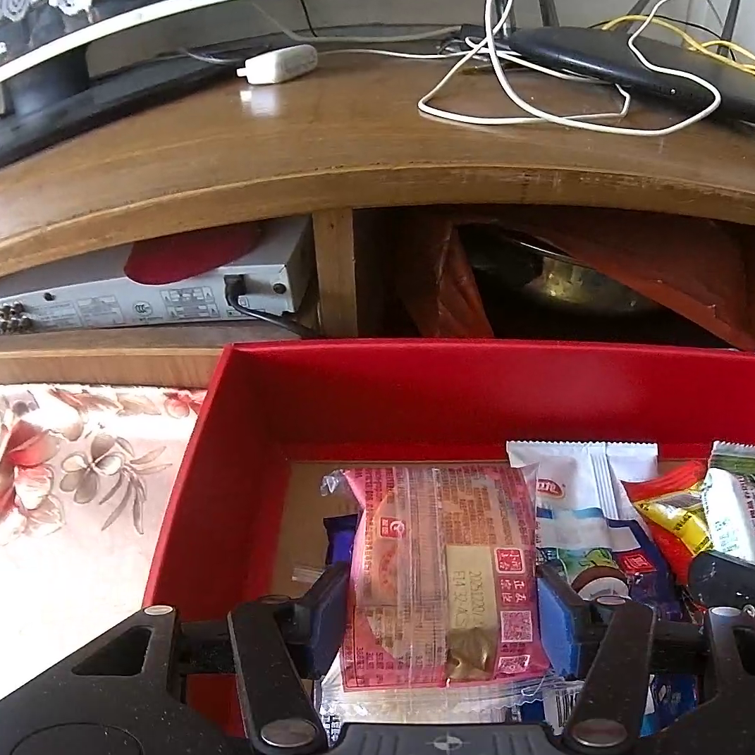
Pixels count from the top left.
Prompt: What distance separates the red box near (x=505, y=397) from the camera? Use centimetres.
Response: about 23.0 centimetres

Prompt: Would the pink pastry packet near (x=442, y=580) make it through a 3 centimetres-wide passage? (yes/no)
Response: no

